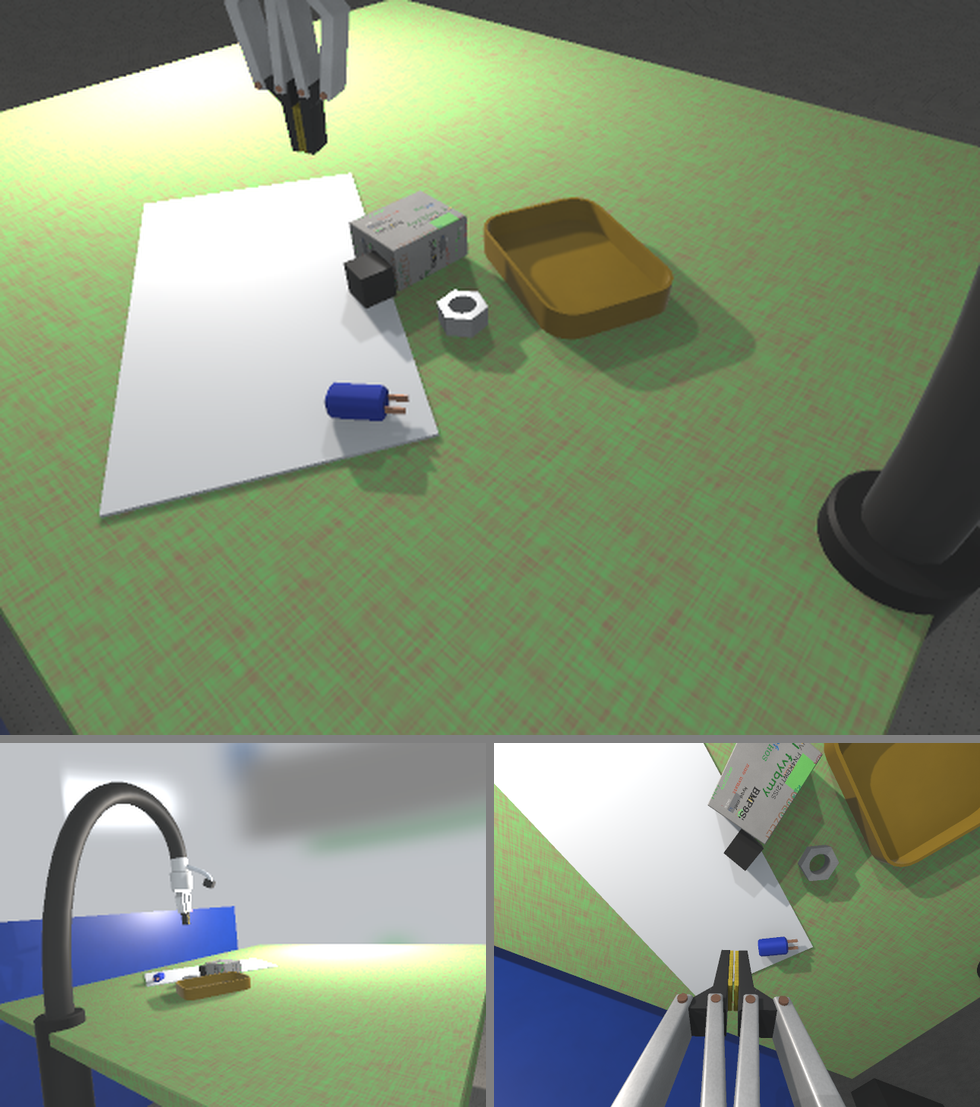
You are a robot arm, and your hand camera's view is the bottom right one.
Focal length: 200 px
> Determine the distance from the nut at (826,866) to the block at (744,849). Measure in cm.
11 cm.
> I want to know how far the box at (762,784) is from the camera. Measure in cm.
19 cm.
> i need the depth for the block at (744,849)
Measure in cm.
23 cm.
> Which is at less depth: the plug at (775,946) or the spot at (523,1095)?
The plug at (775,946).
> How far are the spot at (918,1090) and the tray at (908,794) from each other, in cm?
237 cm.
